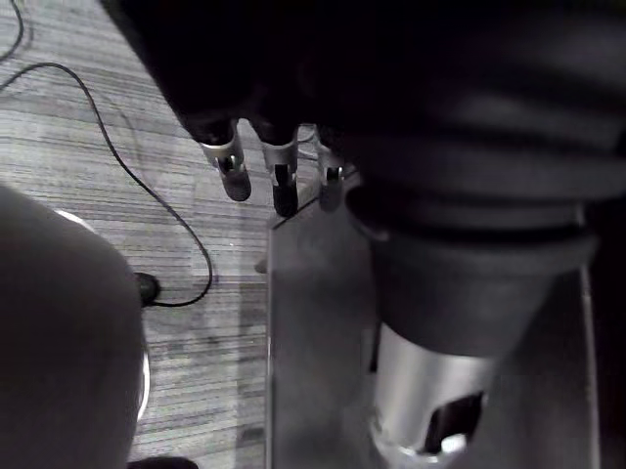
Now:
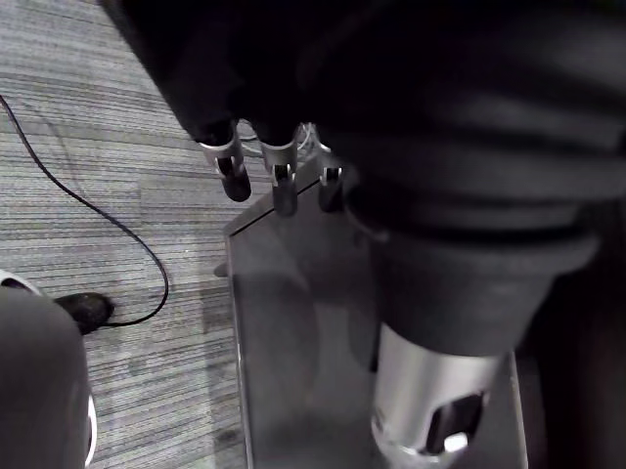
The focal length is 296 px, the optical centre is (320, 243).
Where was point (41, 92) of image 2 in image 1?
[117, 87]
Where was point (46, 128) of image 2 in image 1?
[120, 120]
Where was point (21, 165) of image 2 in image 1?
[95, 152]
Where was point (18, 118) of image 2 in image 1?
[98, 109]
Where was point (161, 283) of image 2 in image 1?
[206, 273]
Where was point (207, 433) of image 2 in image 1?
[232, 427]
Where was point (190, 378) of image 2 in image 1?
[222, 369]
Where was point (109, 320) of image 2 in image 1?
[155, 301]
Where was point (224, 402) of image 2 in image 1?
[251, 398]
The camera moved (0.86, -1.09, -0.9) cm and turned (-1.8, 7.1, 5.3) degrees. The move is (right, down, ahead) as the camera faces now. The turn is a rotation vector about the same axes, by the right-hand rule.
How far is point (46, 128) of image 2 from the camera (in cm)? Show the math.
In image 1: (120, 120)
Lens distortion: small
With the camera's turn undone = (120, 120) rotated by (1.8, -7.1, -5.3) degrees = (45, 119)
Shift in y = 119 − 128 = -9 px, too small to triangulate
Depth ≈ 50.1 cm
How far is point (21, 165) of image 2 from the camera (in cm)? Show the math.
In image 1: (95, 152)
Lens distortion: small
With the camera's turn undone = (95, 152) rotated by (1.8, -7.1, -5.3) degrees = (19, 156)
Shift in y = 156 − 165 = -9 px, too small to triangulate
Depth ≈ 48.0 cm
